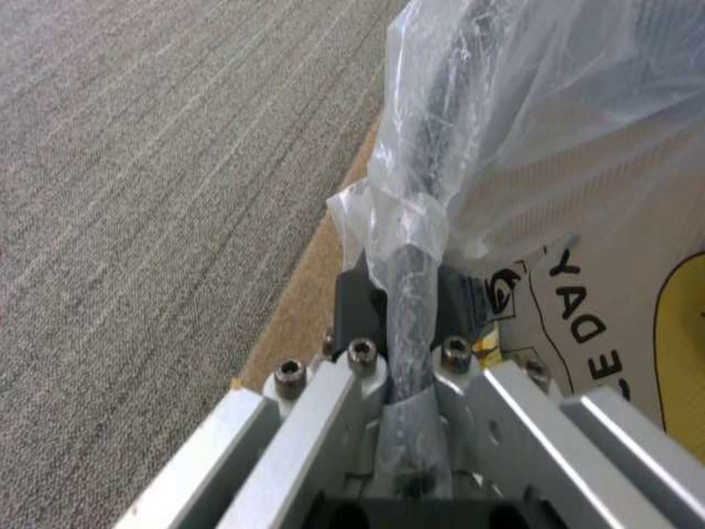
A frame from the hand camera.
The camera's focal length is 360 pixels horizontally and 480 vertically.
1. So how far away from us is the spot at x=594, y=34 in this picture?
about 134 mm
2. How far does the spot at x=290, y=392 sit from the spot at x=626, y=142?
about 165 mm
3. Which sits in front relative to the camera, the spot at x=55, y=504 or the spot at x=203, y=186?
the spot at x=55, y=504
4. Length of the straight line joining the spot at x=203, y=186 and the spot at x=180, y=279?
about 120 mm
5. Could you check which is nearer to the camera, the spot at x=626, y=142 or the spot at x=180, y=279?
the spot at x=626, y=142
